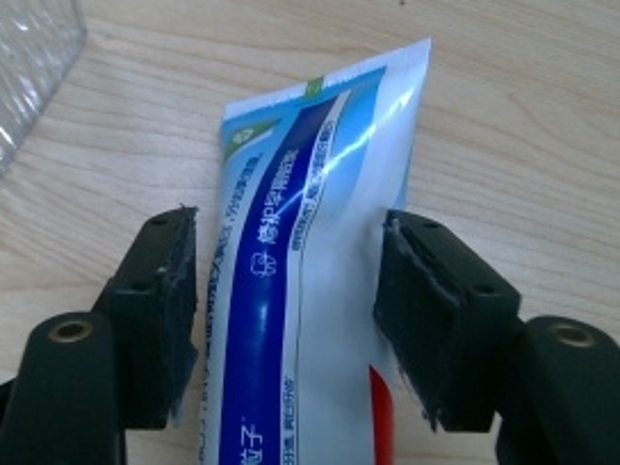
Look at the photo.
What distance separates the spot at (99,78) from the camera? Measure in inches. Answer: It's 5.4 inches away.
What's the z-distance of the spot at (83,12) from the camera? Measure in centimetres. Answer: The spot at (83,12) sits about 13.3 centimetres away.
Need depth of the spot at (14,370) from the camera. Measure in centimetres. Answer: Maybe 11.1 centimetres.
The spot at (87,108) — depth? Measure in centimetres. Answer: It's about 13.4 centimetres away.
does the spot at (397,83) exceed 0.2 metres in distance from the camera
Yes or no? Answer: No
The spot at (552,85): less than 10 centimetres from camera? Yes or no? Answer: No
